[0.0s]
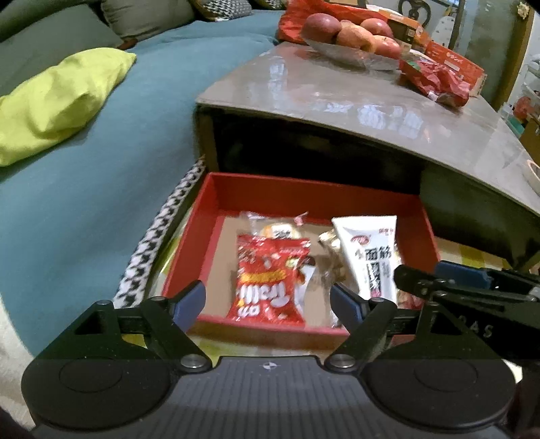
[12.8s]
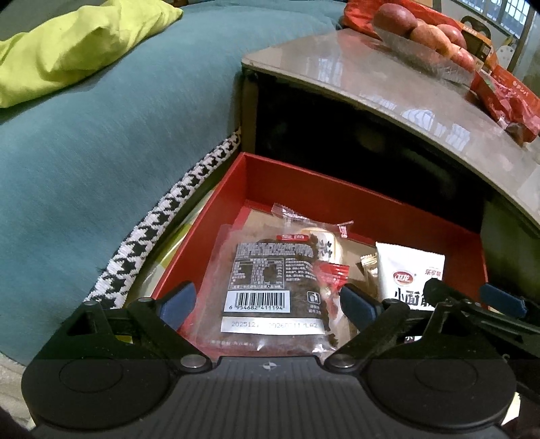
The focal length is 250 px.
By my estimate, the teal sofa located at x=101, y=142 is 140mm from the camera.
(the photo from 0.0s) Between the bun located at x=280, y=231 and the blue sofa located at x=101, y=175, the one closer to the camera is the blue sofa.
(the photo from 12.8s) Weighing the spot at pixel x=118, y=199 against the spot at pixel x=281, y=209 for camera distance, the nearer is the spot at pixel x=118, y=199.
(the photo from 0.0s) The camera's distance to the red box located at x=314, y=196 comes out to 320mm.
